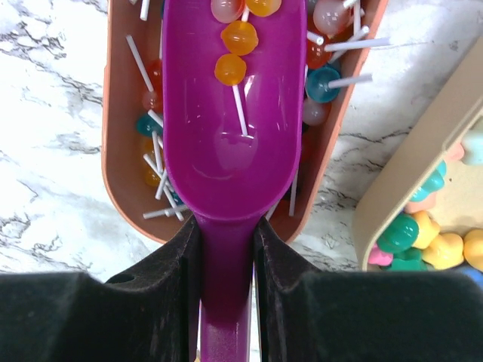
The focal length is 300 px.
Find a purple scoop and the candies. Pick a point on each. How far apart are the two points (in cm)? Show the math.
Purple scoop: pixel (227, 151), depth ≈ 14.2 cm
Candies: pixel (240, 36), depth ≈ 12.7 cm
Difference in the image plane ≈ 4.9 cm
Depth difference = 14.2 − 12.7 = 1.5 cm
Total distance = √(difference in the image plane² + depth difference²) = √(4.9² + 1.5²) = 5.1 cm
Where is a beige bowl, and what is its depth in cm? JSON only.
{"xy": [392, 196], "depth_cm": 13.6}
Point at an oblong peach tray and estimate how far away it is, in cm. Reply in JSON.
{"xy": [114, 151], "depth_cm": 14.8}
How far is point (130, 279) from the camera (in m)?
0.07
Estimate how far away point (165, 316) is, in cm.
6.7
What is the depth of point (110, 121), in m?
0.14
